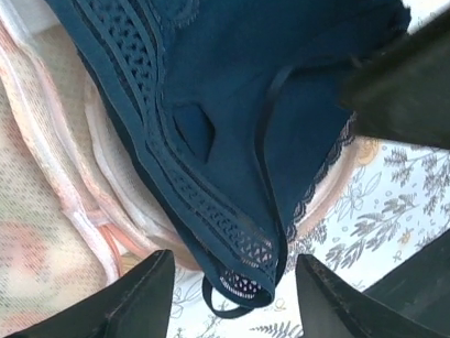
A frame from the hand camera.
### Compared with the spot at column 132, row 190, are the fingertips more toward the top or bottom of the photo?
bottom

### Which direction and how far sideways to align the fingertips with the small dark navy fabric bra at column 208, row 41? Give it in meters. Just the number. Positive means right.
-0.012

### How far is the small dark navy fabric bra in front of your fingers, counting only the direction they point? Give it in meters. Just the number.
0.096

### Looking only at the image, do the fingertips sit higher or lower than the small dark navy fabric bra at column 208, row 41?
lower

